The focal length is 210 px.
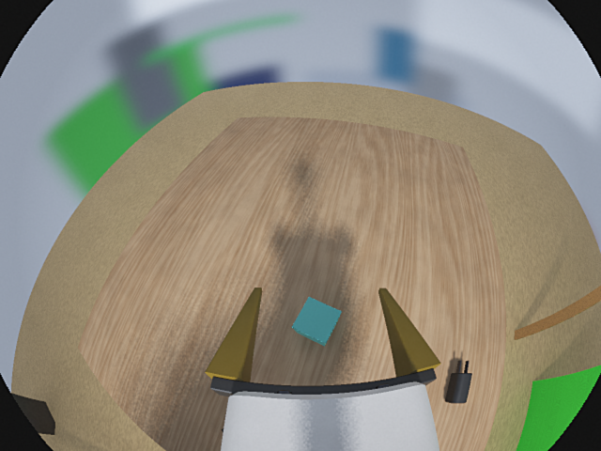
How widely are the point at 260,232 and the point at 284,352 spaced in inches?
6.97

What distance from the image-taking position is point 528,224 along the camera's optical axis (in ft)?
4.011

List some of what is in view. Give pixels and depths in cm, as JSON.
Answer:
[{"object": "block", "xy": [316, 320], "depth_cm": 18.7}, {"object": "charger", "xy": [459, 385], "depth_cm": 13.2}]

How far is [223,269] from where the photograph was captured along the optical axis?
0.282 meters

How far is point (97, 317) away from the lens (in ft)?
0.760

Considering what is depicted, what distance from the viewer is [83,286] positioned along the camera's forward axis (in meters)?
1.282

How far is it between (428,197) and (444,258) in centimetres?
12.4

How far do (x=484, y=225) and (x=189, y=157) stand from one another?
9.232 feet

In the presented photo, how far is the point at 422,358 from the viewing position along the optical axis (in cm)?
6.5

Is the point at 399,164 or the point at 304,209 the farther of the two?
the point at 399,164

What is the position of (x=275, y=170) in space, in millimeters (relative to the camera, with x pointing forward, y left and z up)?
(402, 49, 109)

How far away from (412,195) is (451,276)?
0.158 meters

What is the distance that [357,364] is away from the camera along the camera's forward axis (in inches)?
7.57

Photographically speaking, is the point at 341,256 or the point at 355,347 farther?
the point at 341,256

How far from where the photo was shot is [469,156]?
73.80 inches

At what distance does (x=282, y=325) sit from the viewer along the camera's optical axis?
0.229 meters

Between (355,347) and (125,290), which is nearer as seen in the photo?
(355,347)

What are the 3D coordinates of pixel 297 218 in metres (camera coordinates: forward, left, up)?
(0.324, 0.005, 0.011)
